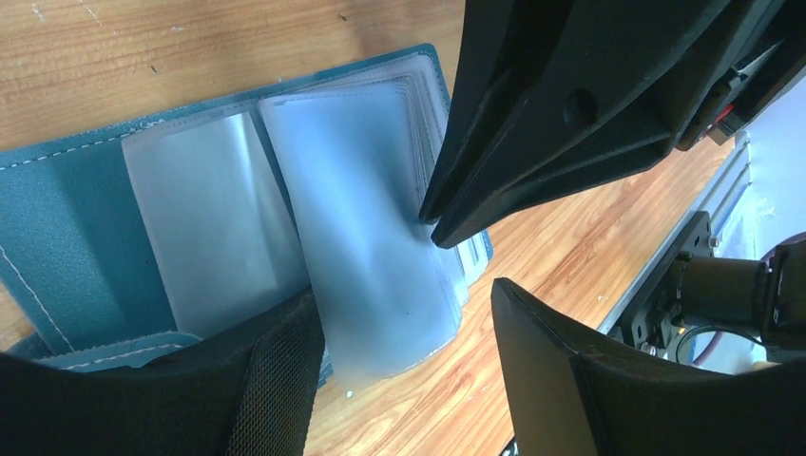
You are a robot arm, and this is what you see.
Which way is the flat teal-blue folding card holder at (57, 228) from the fingertips, left or right, and how far? -> 8.9cm to the left
